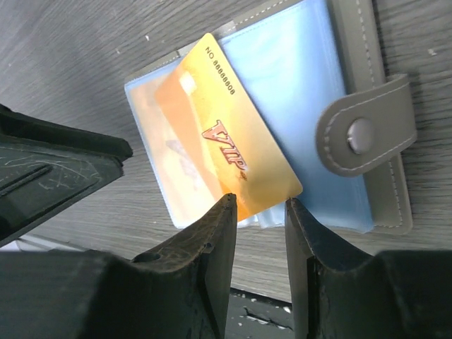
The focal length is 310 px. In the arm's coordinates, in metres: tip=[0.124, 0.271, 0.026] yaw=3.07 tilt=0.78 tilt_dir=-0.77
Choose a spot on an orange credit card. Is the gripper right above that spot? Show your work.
Orange credit card: pixel (219, 130)
Going straight down, the gripper lands at: (262, 203)
Error right in the picture ≈ -0.025 m
Error up in the picture ≈ 0.033 m
Picture right, in the arm's axes = (cos(yaw), sin(yaw)) = (cos(3.07), sin(3.07)) = (-0.997, 0.072)
Picture up, in the arm's axes = (-sin(yaw), cos(yaw)) = (-0.072, -0.997)
Move = error right × picture right + error up × picture up = -0.025 × (-0.997, 0.072) + 0.033 × (-0.072, -0.997) = (0.023, -0.035) m
Goal = tip + move = (0.124, 0.271) + (0.023, -0.035) = (0.147, 0.236) m
Length of the move = √(0.023² + (-0.035)²) = 0.042 m
Lined up (within 0.02 m)? 0.042 ≥ 0.02, so no
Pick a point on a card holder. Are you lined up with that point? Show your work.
Card holder: pixel (290, 44)
Going straight down, the gripper lands at: (262, 203)
Error right in the picture ≈ 0.012 m
Error up in the picture ≈ 0.074 m
Picture right, in the arm's axes = (cos(yaw), sin(yaw)) = (cos(3.07), sin(3.07)) = (-0.997, 0.072)
Picture up, in the arm's axes = (-sin(yaw), cos(yaw)) = (-0.072, -0.997)
Move = error right × picture right + error up × picture up = 0.012 × (-0.997, 0.072) + 0.074 × (-0.072, -0.997) = (-0.017, -0.073) m
Goal = tip + move = (0.124, 0.271) + (-0.017, -0.073) = (0.107, 0.198) m
Length of the move = √((-0.017)² + (-0.073)²) = 0.075 m
Lined up (within 0.02 m)? 0.075 ≥ 0.02, so no
